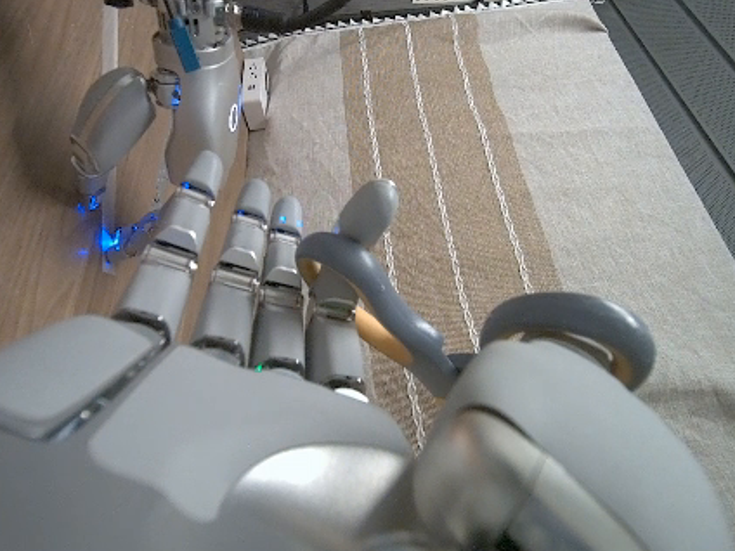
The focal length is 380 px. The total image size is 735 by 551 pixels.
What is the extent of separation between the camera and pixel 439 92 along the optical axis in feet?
2.770

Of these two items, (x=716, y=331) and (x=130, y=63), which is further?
(x=716, y=331)

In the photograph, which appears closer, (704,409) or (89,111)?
(89,111)

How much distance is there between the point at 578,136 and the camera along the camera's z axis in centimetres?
78.2

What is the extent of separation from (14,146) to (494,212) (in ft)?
2.154

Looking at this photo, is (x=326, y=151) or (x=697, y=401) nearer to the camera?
(x=697, y=401)

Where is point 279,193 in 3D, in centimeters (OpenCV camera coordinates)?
(-17.3, -14.9, 74.3)

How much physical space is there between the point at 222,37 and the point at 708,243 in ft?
2.567

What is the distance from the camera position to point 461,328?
0.613m

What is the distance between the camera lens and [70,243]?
283 millimetres

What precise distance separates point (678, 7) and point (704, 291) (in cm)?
151.0

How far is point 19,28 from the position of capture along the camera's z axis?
25.3cm

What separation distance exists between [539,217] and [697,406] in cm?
33.1

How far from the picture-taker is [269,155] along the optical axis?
78.7cm

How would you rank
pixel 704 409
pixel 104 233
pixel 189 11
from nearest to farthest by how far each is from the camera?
pixel 189 11 < pixel 104 233 < pixel 704 409

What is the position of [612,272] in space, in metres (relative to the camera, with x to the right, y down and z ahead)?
(0.394, -0.004, 0.652)

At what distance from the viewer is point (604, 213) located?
702 millimetres

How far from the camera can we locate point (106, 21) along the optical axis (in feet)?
1.163

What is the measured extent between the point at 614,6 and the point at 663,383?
2.012 m

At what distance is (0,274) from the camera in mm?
222

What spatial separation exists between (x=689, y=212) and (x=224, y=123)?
0.778 meters

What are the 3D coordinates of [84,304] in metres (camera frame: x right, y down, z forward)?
(-0.226, 0.021, 0.291)

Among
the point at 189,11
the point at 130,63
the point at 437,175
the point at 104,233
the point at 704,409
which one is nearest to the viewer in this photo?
the point at 189,11
